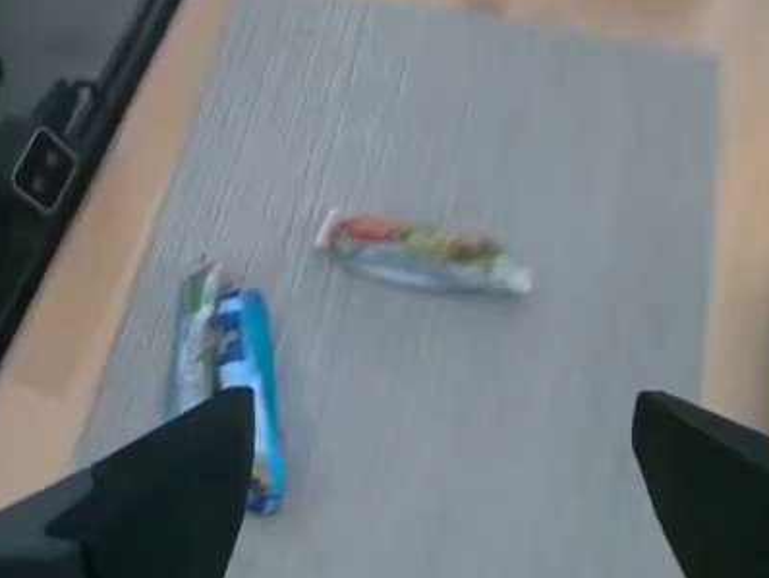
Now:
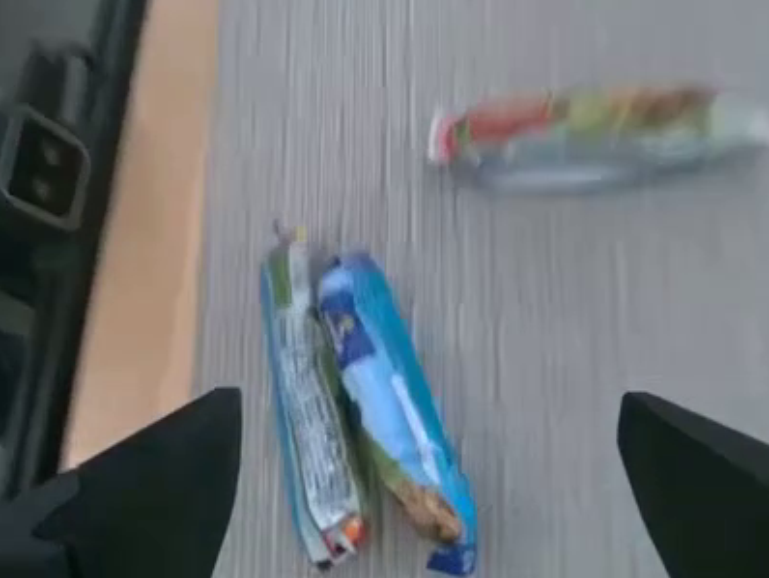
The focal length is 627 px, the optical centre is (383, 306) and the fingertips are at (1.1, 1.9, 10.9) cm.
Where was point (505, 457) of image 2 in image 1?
[315, 446]
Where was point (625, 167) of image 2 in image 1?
[438, 281]
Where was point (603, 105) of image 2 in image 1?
[434, 239]
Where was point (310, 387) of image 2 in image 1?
[195, 371]
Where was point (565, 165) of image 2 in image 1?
[402, 270]
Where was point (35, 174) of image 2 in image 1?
[36, 171]
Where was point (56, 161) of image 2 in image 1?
[54, 162]
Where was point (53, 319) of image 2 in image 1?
[15, 282]
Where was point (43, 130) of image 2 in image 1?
[50, 142]
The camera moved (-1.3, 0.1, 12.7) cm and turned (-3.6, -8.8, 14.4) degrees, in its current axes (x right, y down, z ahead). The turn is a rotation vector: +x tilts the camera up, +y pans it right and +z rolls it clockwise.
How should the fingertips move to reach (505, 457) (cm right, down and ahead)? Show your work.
In image 1: (315, 446)
Lens distortion: small
Corrected for the turn = (315, 446) rotated by (3.6, 8.8, -14.4) degrees = (442, 406)
Disparity in x = 442 - 505 = -63 px
Pixels from centre = 442 - 383 = 59 px
Depth = (focal length × move right - pixels from centre × move ahead) / disparity = (627 × (-1.3) - 59 × 12.7) / (-63) = (-815.1 - 749.3) / (-63) = -1564.4 / (-63) = 24.8 cm
Right of the camera = (x - centre x) × depth / focal length = (505 - 383) × 24.8 / 627 = 4.8 cm
Down from the camera = (y - centre y) × depth / focal length = (457 - 306) × 24.8 / 627 = 6.0 cm
Offset = (right, down, depth) - fingertips = (4.8, 6.0, 24.8) - (1.1, 1.9, 10.9) = (3.7, 4.1, 13.9) cm
Would the fingertips close on that exact spot? no
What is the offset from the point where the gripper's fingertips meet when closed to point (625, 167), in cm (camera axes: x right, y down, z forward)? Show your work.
In image 1: (438, 281)
Lens distortion: small
Corrected for the turn = (438, 281) rotated by (3.6, 8.8, -14.4) degrees = (523, 215)
Disparity in x = 523 - 625 = -102 px
Pixels from centre = 523 - 383 = 140 px
Depth = (focal length × move right - pixels from centre × move ahead) / disparity = (627 × (-1.3) - 140 × 12.7) / (-102) = (-815.1 - 1778) / (-102) = -2593.1 / (-102) = 25.4 cm
Right of the camera = (x - centre x) × depth / focal length = (625 - 383) × 25.4 / 627 = 9.8 cm
Down from the camera = (y - centre y) × depth / focal length = (167 - 306) × 25.4 / 627 = -5.6 cm
Offset = (right, down, depth) - fingertips = (9.8, -5.6, 25.4) - (1.1, 1.9, 10.9) = (8.7, -7.5, 14.5) cm
Would the fingertips close on that exact spot? no
